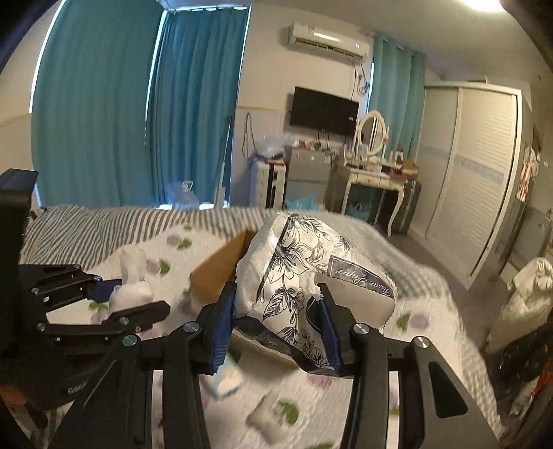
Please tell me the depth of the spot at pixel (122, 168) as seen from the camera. 135.9 cm
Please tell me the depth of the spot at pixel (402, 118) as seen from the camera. 198.1 cm
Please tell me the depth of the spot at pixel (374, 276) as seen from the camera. 13.1 cm
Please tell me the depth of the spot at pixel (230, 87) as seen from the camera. 178.1 cm
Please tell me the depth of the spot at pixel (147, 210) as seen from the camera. 56.1 cm
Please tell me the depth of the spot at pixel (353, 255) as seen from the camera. 13.8 cm
